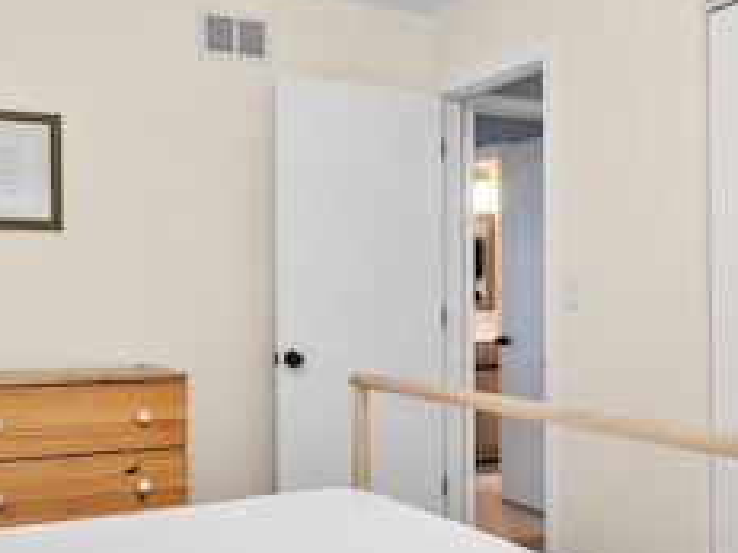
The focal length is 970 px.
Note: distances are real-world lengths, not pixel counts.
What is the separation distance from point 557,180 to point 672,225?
579 mm

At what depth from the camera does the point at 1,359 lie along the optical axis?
3.49m

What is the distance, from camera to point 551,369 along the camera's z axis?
339cm

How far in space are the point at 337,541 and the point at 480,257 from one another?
4.90 meters

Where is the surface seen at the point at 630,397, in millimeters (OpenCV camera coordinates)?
(856, 393, 3077)

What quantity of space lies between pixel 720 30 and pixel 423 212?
1.61m

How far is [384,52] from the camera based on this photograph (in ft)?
13.8

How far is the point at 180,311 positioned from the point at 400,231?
37.2 inches

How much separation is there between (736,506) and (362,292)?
1.76m

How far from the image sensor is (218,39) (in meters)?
3.88

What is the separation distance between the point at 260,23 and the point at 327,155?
59cm

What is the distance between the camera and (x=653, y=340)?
2977 millimetres

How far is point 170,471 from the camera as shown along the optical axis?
3253 millimetres

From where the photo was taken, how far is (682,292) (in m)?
2.86

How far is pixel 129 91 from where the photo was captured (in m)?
3.72

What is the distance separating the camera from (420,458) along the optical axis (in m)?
4.02

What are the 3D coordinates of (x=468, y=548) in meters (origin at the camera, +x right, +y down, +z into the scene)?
(0.21, 0.56, 1.97)

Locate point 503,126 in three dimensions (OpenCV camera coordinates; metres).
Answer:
(0.78, -0.86, 5.51)
